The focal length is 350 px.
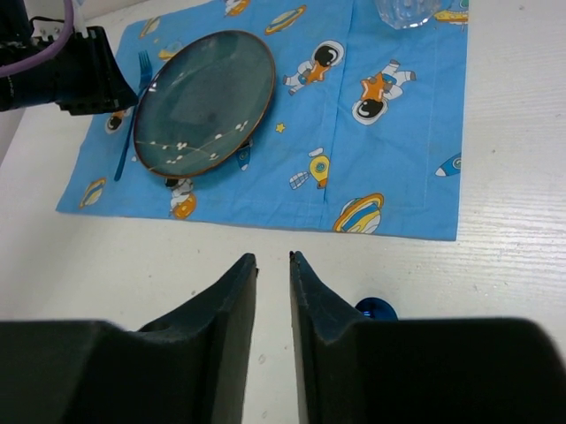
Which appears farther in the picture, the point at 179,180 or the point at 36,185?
the point at 36,185

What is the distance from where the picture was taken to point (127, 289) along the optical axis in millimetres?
423

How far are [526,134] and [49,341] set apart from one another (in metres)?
0.353

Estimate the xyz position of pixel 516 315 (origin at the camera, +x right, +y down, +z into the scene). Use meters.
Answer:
(0.172, 0.075, 0.256)

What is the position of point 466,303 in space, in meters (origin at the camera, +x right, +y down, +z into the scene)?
(0.142, 0.070, 0.271)

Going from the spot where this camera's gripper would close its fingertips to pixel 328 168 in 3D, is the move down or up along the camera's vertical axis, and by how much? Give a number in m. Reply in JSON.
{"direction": "up", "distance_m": 0.066}

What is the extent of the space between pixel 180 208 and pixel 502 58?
37.3cm

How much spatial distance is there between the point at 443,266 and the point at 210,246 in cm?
23.8

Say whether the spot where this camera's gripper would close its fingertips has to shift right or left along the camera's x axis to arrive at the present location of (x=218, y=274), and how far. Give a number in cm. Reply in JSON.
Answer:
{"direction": "left", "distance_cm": 6.5}

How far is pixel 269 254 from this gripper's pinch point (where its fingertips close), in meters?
0.209

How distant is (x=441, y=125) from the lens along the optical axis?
32.4 centimetres

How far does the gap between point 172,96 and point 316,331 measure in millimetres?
484

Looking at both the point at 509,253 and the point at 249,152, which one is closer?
the point at 509,253

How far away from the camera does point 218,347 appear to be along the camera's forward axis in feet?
0.251

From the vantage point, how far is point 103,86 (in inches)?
16.40

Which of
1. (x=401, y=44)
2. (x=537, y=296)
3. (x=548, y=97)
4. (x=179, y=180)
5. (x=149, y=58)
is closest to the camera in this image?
(x=537, y=296)

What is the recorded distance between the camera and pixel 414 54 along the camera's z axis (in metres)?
0.359

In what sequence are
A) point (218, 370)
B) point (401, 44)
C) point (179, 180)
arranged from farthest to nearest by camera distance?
point (179, 180) → point (401, 44) → point (218, 370)

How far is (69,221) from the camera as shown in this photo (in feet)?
1.688

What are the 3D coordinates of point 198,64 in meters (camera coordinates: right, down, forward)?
(-0.119, -0.206, 0.479)

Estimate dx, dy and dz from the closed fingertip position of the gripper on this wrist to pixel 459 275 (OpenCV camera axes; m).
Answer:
(0.146, 0.030, 0.130)

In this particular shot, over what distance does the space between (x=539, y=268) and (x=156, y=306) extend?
37.0cm

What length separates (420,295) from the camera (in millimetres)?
287

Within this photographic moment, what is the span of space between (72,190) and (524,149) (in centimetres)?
58.0

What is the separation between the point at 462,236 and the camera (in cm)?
28.8

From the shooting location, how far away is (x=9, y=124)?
0.677m

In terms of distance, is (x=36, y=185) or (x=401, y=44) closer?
(x=401, y=44)
